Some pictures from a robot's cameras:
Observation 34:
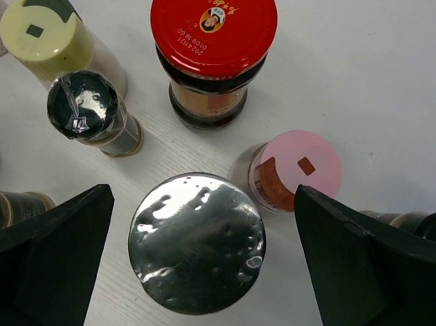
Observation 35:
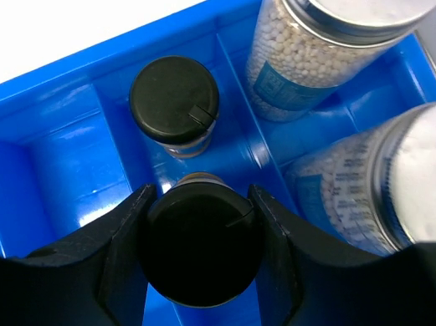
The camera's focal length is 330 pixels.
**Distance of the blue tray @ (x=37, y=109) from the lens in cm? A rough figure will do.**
In camera coordinates, the blue tray @ (x=37, y=109) has a depth of 20 cm.

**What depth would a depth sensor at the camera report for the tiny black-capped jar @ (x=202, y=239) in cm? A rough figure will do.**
In camera coordinates, the tiny black-capped jar @ (x=202, y=239) has a depth of 10 cm.

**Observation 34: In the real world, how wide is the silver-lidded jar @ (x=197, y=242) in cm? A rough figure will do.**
The breadth of the silver-lidded jar @ (x=197, y=242) is about 5 cm.

